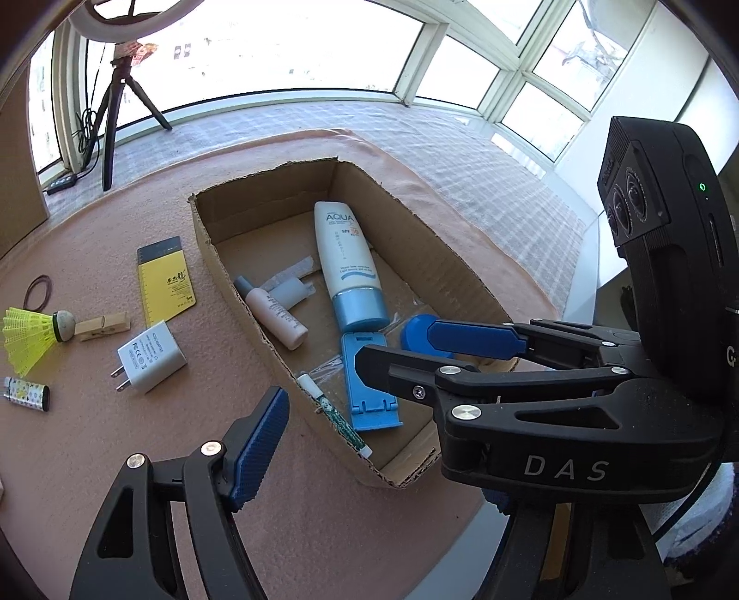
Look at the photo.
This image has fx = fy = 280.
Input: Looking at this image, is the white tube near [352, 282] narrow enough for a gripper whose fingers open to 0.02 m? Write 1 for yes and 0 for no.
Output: 0
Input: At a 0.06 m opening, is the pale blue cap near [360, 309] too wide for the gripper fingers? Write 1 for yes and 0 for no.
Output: 0
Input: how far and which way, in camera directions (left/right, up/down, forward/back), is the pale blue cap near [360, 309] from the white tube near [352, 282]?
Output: Right 0.007 m, then down 0.022 m, then back 0.008 m.
